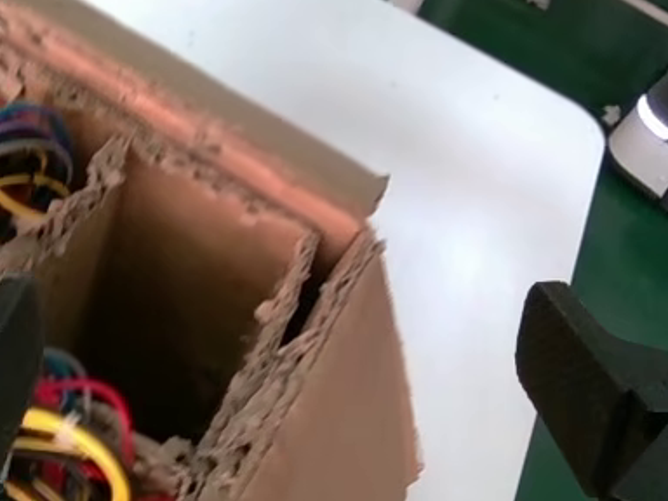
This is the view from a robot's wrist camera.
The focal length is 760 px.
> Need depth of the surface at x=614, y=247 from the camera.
175.6 cm
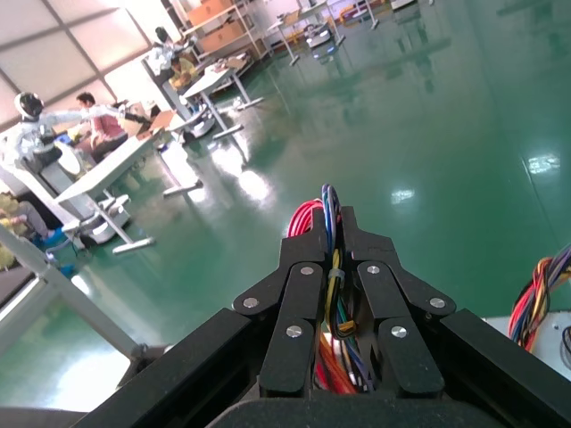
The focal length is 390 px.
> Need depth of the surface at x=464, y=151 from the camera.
231.3 cm
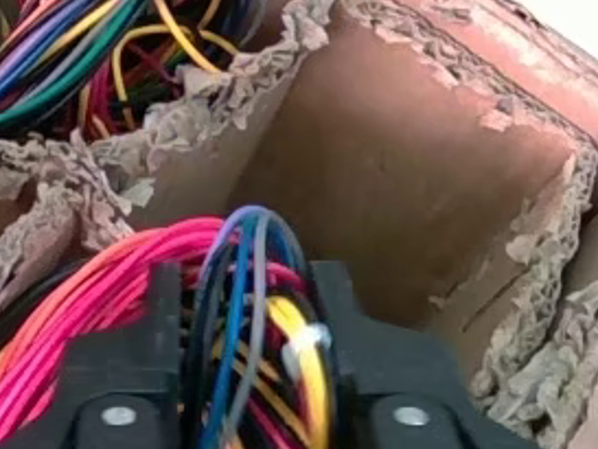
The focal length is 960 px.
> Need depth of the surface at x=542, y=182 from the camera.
23.3 cm
